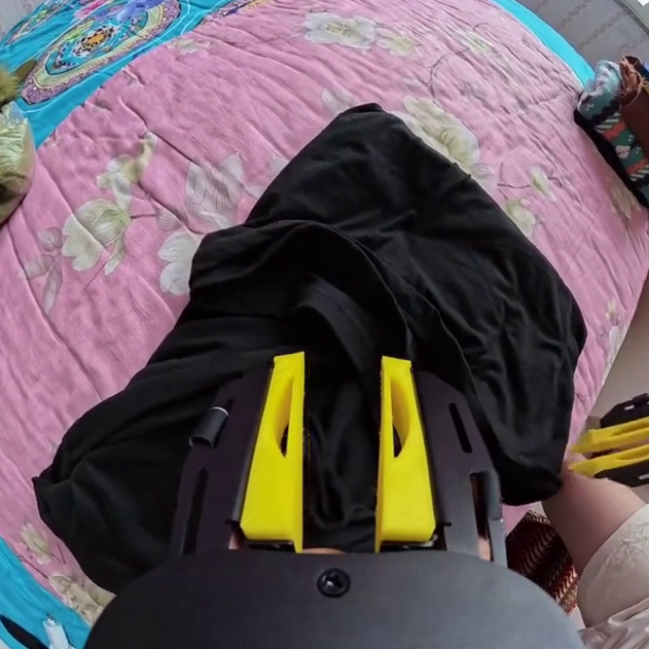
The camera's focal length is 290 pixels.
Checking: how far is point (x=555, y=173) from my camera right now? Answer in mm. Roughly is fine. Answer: Roughly 376 mm
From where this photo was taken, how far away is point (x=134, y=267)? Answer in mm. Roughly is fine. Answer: Roughly 277 mm
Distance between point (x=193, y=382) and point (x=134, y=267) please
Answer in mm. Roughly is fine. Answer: Roughly 156 mm
